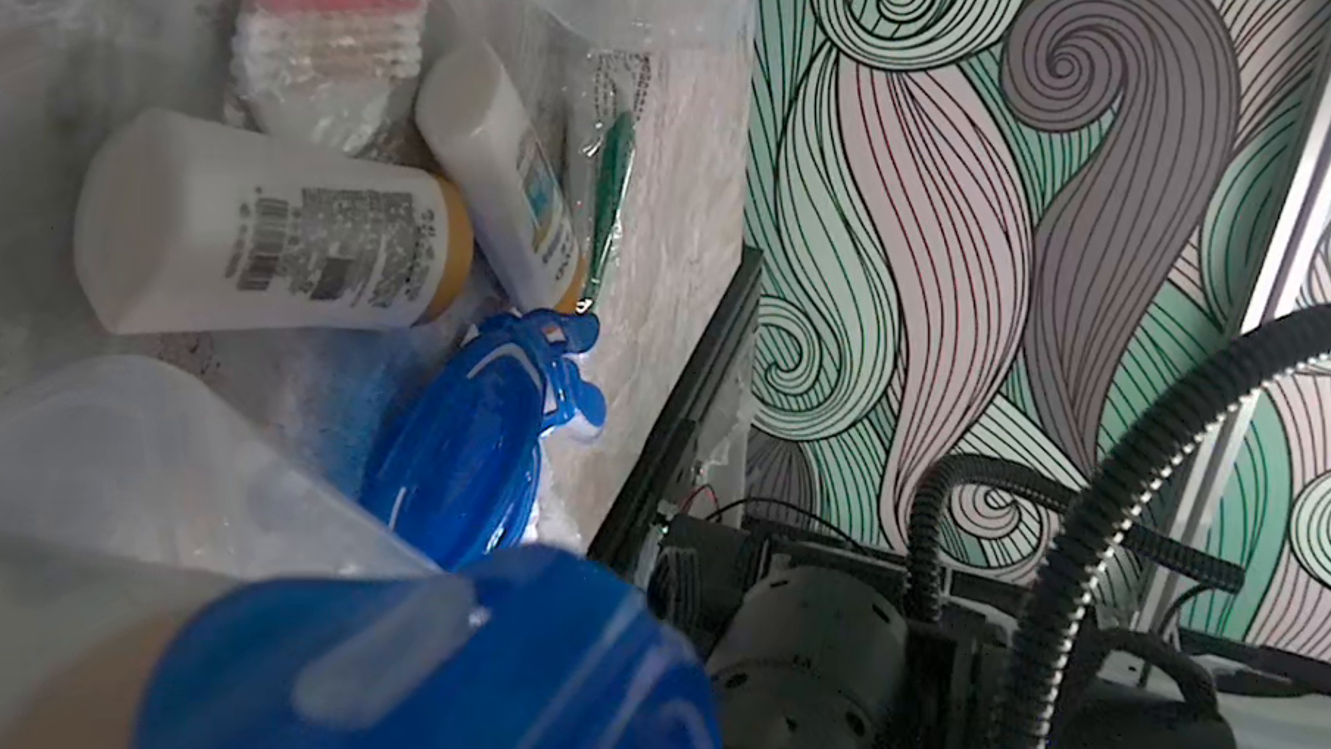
Could you estimate how far the white bottle at (237, 228) is from the camera (m)?
Answer:
0.194
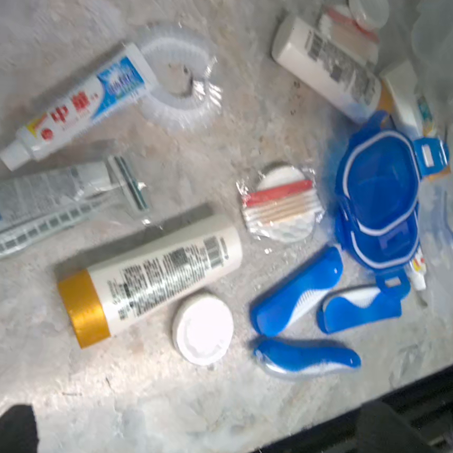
Could you estimate how far the white bottle at (119, 290) is from the camera (m)?
Answer:
0.221
